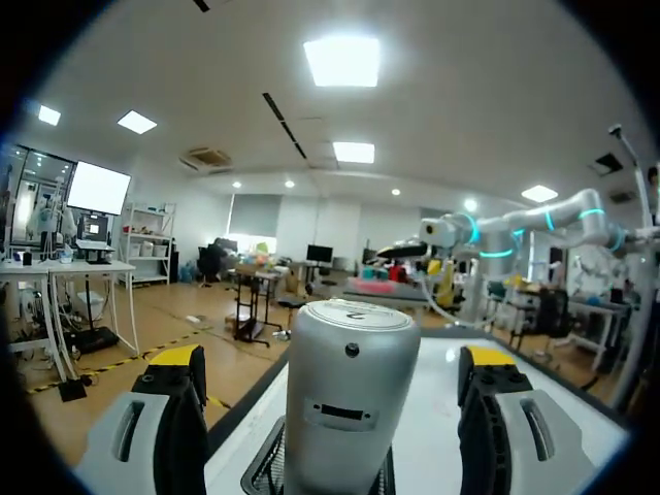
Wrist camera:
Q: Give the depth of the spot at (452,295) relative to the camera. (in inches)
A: 148.5
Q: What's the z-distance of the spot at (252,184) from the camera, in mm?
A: 4552
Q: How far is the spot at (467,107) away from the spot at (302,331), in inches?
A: 102.2
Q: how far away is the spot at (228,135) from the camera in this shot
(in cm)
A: 265.6
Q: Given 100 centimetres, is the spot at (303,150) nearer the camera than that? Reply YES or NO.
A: NO
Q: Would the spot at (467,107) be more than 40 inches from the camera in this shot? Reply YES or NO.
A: YES
